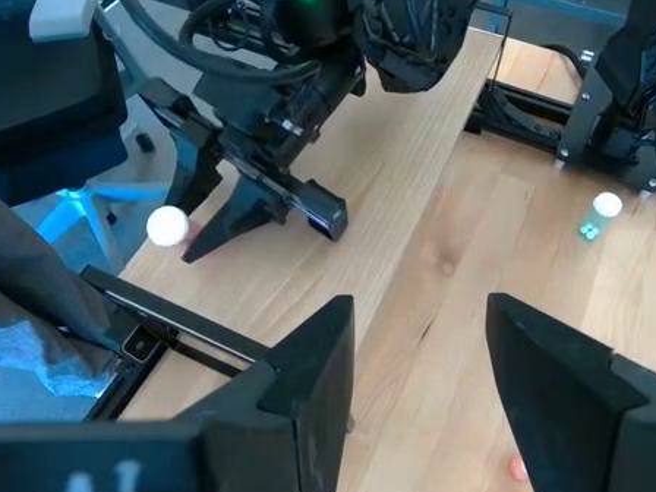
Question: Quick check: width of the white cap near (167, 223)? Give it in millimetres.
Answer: about 29 millimetres

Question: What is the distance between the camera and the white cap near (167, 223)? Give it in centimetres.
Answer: about 32.9 centimetres

